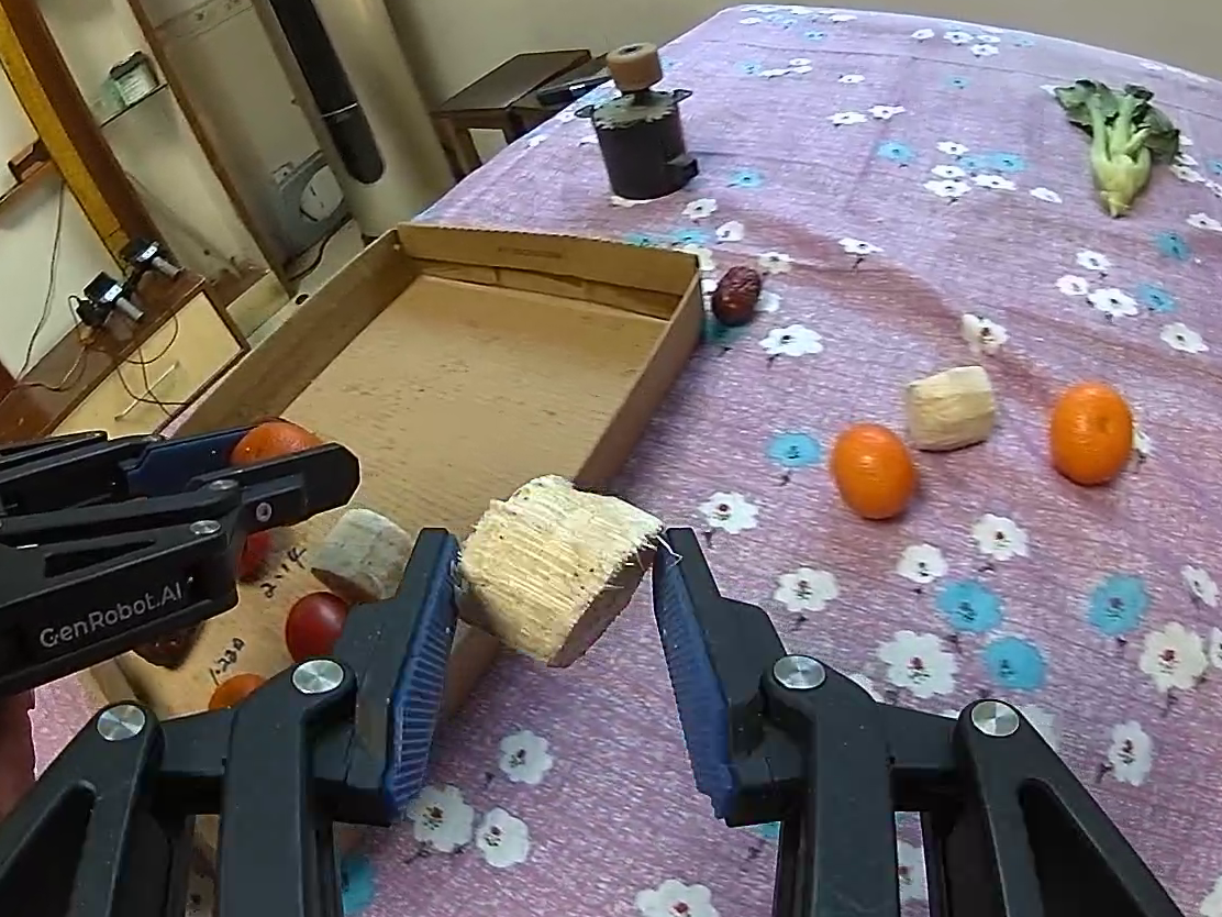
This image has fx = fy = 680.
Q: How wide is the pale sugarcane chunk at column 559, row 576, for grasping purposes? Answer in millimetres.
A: 29 millimetres
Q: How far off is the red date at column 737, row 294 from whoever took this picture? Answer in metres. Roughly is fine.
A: 0.31 metres
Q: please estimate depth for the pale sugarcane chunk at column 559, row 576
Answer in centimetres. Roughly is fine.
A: 11 centimetres
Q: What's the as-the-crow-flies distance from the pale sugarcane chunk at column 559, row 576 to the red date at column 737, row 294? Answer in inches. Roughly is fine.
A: 9 inches
